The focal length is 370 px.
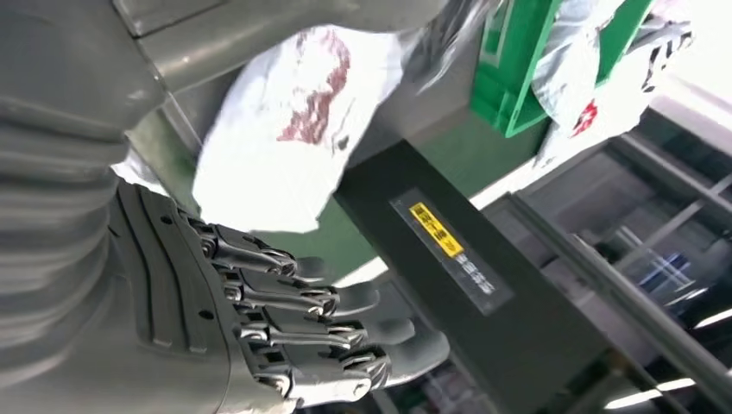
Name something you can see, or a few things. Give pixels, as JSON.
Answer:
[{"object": "post", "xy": [467, 268]}, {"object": "parcel", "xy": [286, 129]}]

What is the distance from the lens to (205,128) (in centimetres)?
34.4

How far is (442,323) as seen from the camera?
38.4 centimetres

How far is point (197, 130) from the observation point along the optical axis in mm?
342
